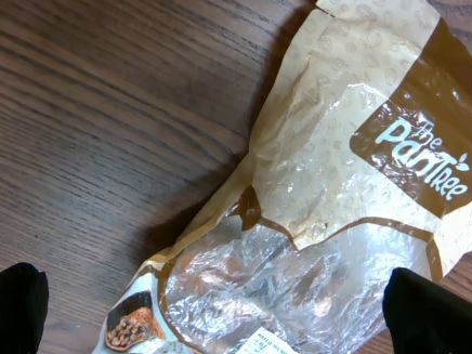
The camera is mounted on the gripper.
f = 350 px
### How far away does the PanTree bag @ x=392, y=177 sit from the point where this was shot, in centimeters?
It's about 14.6 cm away.

### Which direction, left or right, aligns the end effector with the PanTree bag?
Right, that's it.

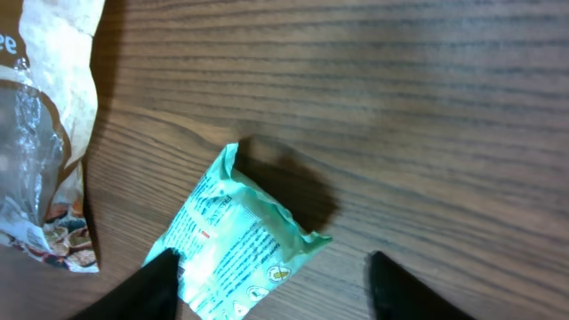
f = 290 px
### How far away does the teal plastic packet sit from the point where this was shot, in centimeters?
It's about 14.6 cm away.

### Which direction, left or right, aligns the end effector with the brown snack bag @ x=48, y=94?
Left, that's it.

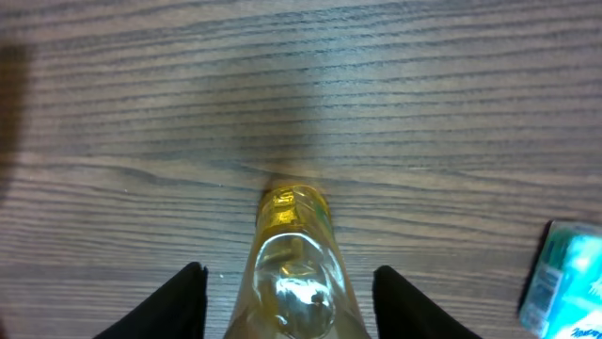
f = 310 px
### How far away does the teal box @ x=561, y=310 sit from the point where this was shot, in centimeters?
It's about 18.6 cm away.

### Which direction, left or right, aligns the end effector with the teal box?
Right, that's it.

